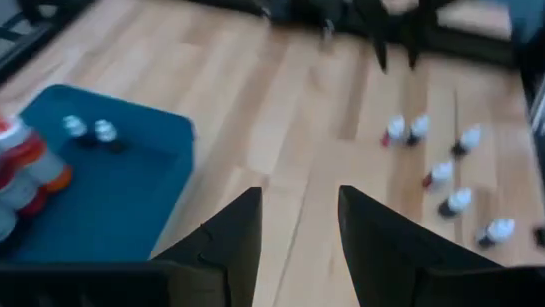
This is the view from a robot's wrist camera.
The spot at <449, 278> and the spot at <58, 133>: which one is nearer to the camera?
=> The spot at <449, 278>
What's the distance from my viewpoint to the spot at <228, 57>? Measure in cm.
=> Approximately 50.0 centimetres
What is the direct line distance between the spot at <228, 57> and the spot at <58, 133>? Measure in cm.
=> Approximately 25.4 centimetres
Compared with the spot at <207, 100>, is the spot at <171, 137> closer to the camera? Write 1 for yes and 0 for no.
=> 1
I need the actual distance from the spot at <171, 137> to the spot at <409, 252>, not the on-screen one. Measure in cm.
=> Approximately 34.6 centimetres
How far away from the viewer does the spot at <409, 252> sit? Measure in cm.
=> Approximately 6.3 centimetres
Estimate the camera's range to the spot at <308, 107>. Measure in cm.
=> Approximately 44.9 centimetres
